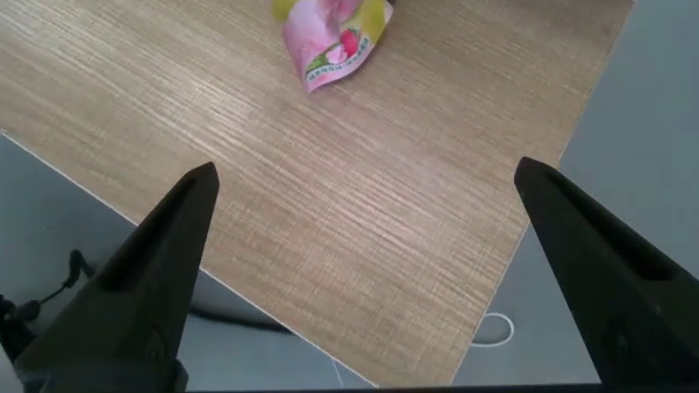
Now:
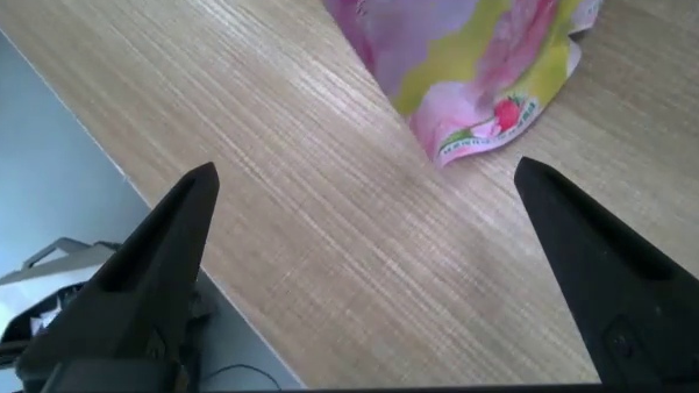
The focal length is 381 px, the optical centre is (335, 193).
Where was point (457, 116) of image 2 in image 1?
[315, 39]
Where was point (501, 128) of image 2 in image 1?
[347, 54]
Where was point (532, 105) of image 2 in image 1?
[365, 39]
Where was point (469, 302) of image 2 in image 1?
[341, 187]
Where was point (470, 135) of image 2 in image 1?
[326, 62]
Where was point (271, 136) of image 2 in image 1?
[161, 81]
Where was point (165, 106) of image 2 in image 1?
[42, 61]
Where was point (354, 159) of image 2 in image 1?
[238, 94]
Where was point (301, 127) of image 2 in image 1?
[189, 72]
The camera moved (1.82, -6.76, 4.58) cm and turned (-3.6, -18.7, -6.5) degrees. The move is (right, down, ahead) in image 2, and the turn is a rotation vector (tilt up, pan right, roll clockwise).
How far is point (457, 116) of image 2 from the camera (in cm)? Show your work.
Match in image 1: (315, 39)
Lens distortion: small
Without the rotation = (315, 39) rotated by (3.6, 18.7, 6.5) degrees = (464, 8)
Shift in y = 8 - 116 = -108 px
Pixels from centre = 8 - 193 = -185 px
Depth = (focal length * move down - pixels from centre * move ahead) / shift = (381 * (-6.76) - (-185) * 4.58) / (-108) = (-2575.56 - (-847.3)) / (-108) = -1728.26 / (-108) = 16.0 cm
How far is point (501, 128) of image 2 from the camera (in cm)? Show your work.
Match in image 1: (347, 54)
Lens distortion: small
Without the rotation = (347, 54) rotated by (3.6, 18.7, 6.5) degrees = (499, 24)
Shift in y = 24 - 128 = -104 px
Pixels from centre = 24 - 193 = -169 px
Depth = (focal length * move down - pixels from centre * move ahead) / shift = (381 * (-6.76) - (-169) * 4.58) / (-104) = (-2575.56 - (-774.02)) / (-104) = -1801.54 / (-104) = 17.3 cm
